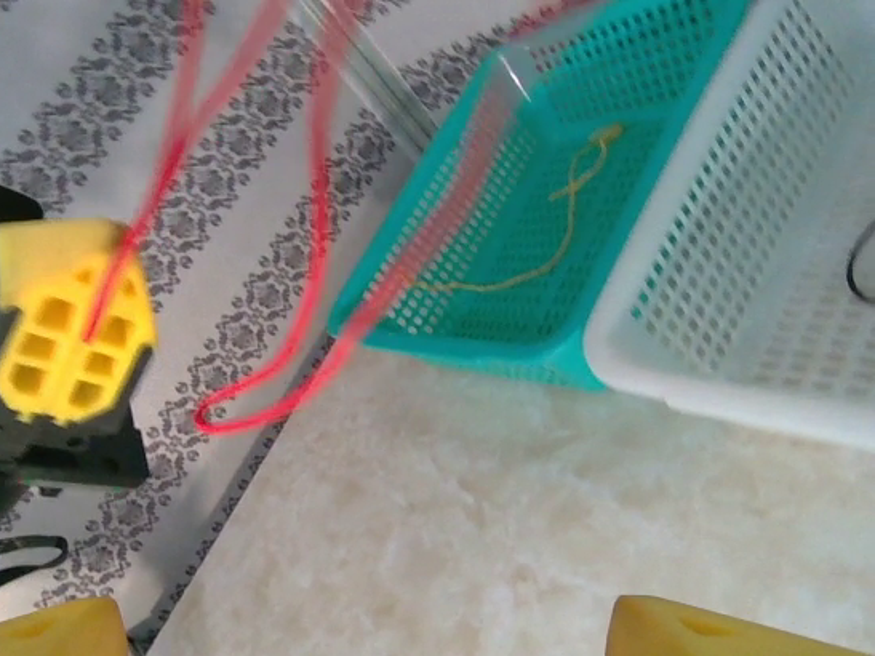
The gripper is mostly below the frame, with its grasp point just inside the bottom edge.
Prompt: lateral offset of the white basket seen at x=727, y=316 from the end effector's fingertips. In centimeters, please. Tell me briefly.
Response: Something like 22 cm right.

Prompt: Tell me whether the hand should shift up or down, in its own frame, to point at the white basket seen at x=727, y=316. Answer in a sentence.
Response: The gripper should go down.

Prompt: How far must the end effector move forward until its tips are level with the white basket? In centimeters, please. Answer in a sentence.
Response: The white basket is 29 cm ahead.

